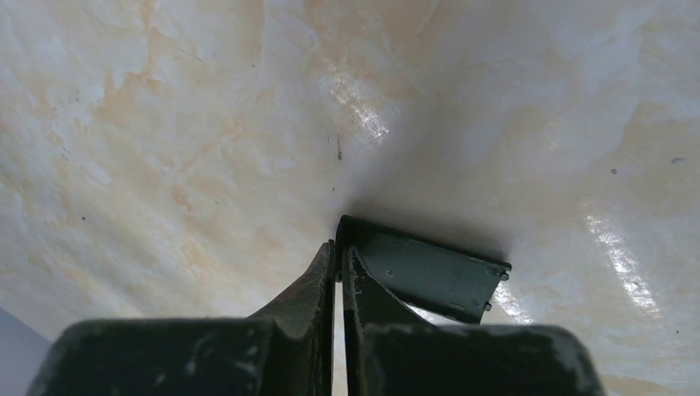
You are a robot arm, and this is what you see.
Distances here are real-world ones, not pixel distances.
The distance of the spot at x=531, y=254 from the spot at x=146, y=283 is about 10.2 inches.
By my estimate, the spot at x=253, y=244 is 7.0 inches from the camera.
The spot at x=441, y=203 is at a depth of 4.8 inches.
The depth of the spot at x=121, y=301 is 12.2 inches.
In this image, the depth of the spot at x=531, y=254 is roughly 4.8 inches.
